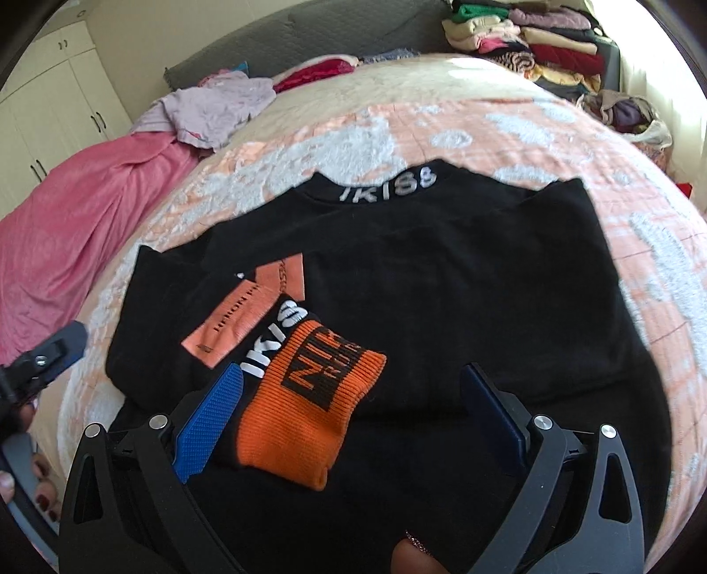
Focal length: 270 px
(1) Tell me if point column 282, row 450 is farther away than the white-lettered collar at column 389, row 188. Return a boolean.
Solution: false
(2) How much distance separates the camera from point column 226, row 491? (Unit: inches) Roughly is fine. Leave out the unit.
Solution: 4
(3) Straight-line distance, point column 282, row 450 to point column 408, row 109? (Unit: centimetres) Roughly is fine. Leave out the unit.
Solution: 55
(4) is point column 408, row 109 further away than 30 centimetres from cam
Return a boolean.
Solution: true
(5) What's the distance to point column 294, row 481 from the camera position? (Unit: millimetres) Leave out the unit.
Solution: 109
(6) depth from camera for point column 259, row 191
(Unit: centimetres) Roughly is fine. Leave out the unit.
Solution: 34
